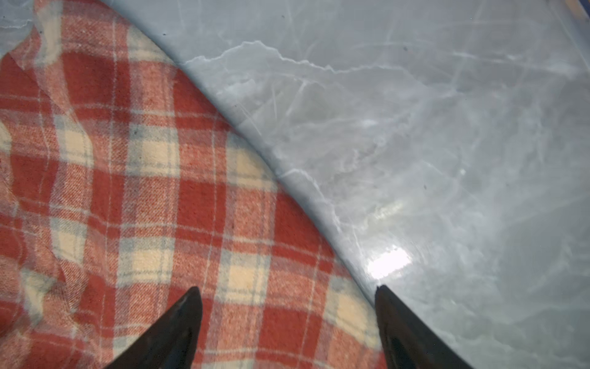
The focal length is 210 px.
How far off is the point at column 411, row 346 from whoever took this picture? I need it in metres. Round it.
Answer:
0.07 metres
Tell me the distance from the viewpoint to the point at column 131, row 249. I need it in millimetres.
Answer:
188 millimetres
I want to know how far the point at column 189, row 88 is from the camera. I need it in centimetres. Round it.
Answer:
17 centimetres
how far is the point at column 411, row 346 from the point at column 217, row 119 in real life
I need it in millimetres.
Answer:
173 millimetres
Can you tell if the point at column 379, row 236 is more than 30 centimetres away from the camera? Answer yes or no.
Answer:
no
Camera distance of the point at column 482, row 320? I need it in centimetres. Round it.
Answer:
16 centimetres
